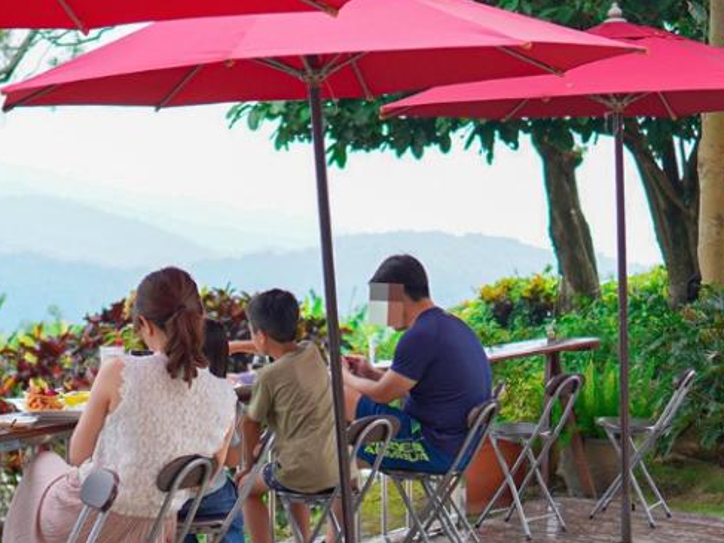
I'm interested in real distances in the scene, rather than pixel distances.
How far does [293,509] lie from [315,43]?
2014mm

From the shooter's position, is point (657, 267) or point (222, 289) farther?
point (657, 267)

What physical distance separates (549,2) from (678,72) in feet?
18.4

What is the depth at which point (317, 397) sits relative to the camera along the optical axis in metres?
5.97

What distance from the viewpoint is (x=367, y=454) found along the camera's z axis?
6.36 metres

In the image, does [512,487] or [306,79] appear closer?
[306,79]

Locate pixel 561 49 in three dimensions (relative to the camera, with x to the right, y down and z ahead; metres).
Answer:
(0.69, -0.76, 5.38)

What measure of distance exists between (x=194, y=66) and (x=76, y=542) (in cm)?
166

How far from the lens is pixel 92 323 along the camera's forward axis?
10307 millimetres

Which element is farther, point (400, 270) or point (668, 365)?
point (668, 365)

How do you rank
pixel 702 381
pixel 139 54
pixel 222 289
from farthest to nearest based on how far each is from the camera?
1. pixel 222 289
2. pixel 702 381
3. pixel 139 54

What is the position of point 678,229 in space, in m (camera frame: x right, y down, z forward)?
(2.86, -0.38, 14.09)

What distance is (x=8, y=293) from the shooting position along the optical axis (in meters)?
13.5

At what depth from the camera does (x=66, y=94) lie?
5.70 metres

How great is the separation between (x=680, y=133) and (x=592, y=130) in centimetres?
80

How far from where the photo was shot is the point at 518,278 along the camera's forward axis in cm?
1842

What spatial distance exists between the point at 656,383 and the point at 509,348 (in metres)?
1.56

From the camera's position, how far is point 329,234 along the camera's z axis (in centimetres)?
588

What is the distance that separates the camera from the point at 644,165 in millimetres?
14015

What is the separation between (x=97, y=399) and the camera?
4904 millimetres

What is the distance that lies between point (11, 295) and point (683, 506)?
6.28 meters

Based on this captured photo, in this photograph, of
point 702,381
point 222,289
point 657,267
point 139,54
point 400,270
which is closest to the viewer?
point 139,54

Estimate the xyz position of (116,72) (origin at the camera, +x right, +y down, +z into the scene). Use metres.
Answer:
(-0.81, -0.66, 5.20)
